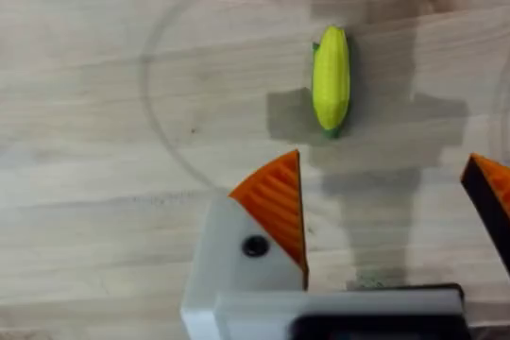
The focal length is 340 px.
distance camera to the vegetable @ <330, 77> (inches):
11.6
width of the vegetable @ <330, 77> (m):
0.034
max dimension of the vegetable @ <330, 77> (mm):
100
